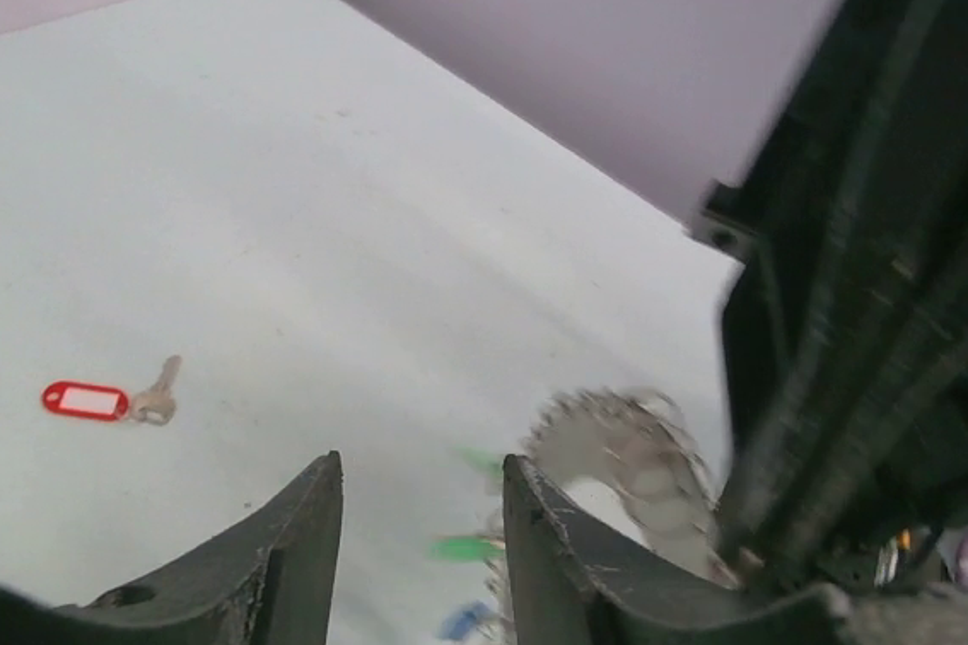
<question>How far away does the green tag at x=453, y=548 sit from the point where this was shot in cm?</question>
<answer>~41.5cm</answer>
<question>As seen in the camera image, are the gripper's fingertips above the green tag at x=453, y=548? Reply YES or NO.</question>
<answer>YES</answer>
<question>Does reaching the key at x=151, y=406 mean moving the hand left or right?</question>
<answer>left</answer>
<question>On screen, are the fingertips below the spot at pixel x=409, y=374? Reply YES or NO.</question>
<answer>YES</answer>
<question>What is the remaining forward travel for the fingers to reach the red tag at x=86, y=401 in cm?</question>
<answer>~17.0cm</answer>
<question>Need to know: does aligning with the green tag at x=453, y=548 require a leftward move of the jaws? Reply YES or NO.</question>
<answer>NO</answer>
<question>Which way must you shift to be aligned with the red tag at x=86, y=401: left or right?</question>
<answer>left</answer>
